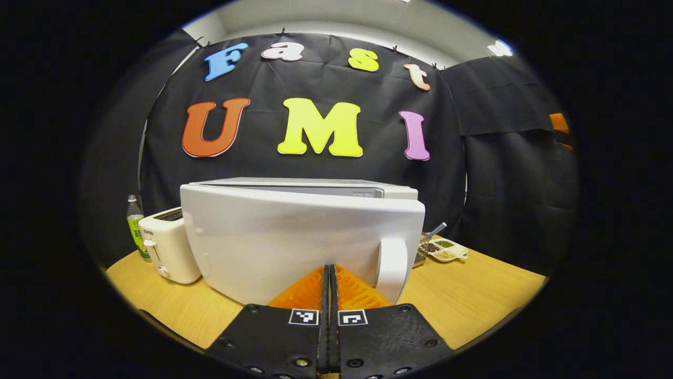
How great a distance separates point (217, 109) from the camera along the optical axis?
0.507 meters

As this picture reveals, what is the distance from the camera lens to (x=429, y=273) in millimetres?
344

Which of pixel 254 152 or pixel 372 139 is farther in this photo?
pixel 372 139

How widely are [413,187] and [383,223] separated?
27.92 inches

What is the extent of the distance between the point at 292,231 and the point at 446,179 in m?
0.959

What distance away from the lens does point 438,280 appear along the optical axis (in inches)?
11.92

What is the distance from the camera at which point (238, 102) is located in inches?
21.00

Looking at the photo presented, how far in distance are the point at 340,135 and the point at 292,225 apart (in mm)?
604

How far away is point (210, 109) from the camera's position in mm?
494

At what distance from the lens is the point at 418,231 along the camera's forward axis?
0.442ft

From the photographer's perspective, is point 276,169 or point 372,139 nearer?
point 276,169

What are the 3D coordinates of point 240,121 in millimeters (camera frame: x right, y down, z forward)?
(-380, -323, 544)

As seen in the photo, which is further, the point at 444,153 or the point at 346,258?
the point at 444,153

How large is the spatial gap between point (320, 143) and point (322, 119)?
0.124 meters

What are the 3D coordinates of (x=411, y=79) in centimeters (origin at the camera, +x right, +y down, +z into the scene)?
(48.3, -79.8, 73.7)

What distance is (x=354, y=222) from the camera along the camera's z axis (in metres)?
0.137

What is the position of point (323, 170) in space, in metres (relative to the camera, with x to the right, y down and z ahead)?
(-0.042, -0.094, 0.649)

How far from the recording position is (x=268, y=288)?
0.534 feet

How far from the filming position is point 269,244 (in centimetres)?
14.9

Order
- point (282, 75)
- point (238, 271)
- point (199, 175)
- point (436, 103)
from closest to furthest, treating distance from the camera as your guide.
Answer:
point (238, 271) < point (199, 175) < point (282, 75) < point (436, 103)

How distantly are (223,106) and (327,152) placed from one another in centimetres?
52.9

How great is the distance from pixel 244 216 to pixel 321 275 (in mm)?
97

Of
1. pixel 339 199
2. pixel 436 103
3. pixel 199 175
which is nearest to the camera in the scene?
pixel 339 199
